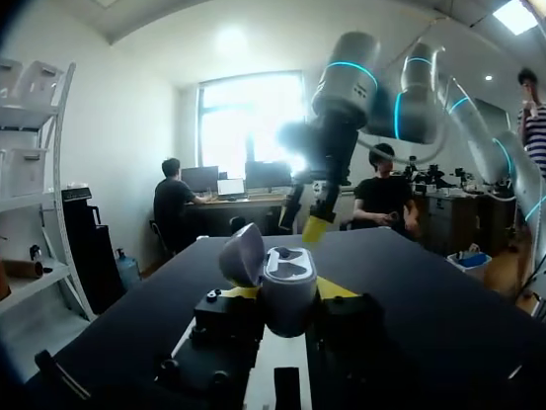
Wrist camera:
If you stretched a string from the surface at (350, 81) straight to the surface at (268, 178), how long would it be?
=> ~7.1 ft
How far into the scene is the surface at (172, 250), counting from the camera?
=> ~6.3 ft
Depth to the surface at (350, 81), please.
=> ~0.8 ft
